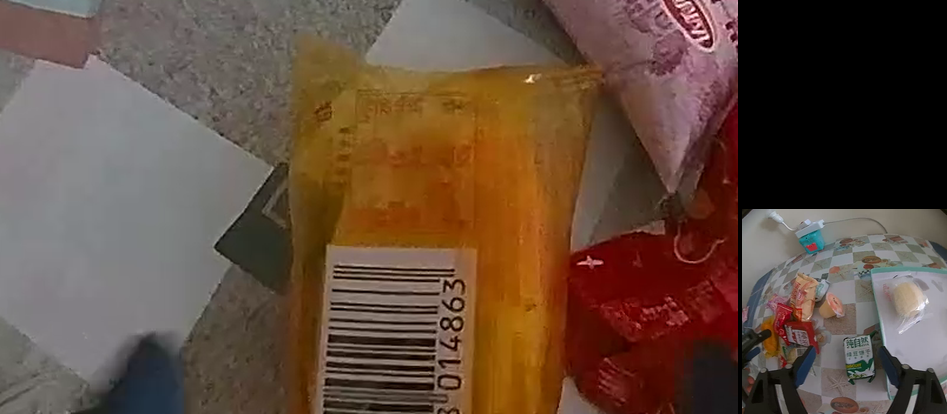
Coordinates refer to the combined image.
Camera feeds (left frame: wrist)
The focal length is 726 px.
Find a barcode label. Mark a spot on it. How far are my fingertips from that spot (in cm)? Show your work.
Where the fingertips would meet: pixel (424, 339), depth ≈ 13.1 cm
Barcode label: pixel (442, 320), depth ≈ 11.2 cm
Ahead = object depth - fingertip depth = 11.2 - 13.1 = -1.9 cm
Right of the fingertips ≈ 0.3 cm
Down from the fingertips ≈ -0.8 cm
Distance = √(ahead² + right² + down²) = √((-1.9)² + 0.3² + (-0.8)²) = 2.1 cm
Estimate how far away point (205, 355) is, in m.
0.141
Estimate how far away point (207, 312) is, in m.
0.144
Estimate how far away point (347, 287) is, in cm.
11.5
